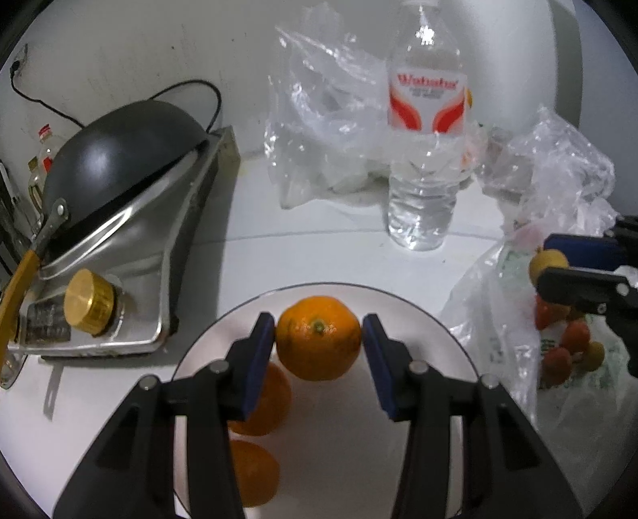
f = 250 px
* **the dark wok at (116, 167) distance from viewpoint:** 18 cm
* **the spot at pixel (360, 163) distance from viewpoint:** 25 cm
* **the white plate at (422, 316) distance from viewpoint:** 13 cm
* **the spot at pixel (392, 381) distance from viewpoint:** 7 cm
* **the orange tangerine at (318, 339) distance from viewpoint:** 10 cm
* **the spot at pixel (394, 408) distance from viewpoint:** 6 cm
